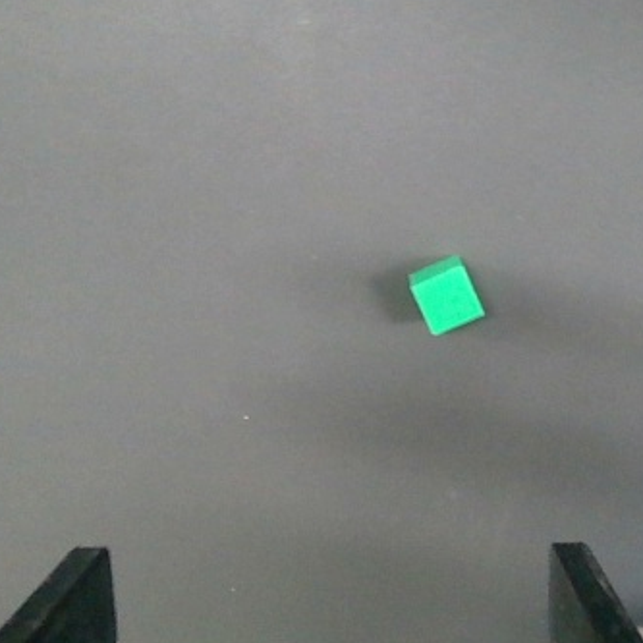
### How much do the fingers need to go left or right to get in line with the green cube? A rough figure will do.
0.05 m right.

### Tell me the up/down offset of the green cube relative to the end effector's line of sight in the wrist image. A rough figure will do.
0.05 m up.

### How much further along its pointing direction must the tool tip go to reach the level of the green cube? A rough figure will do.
0.32 m.

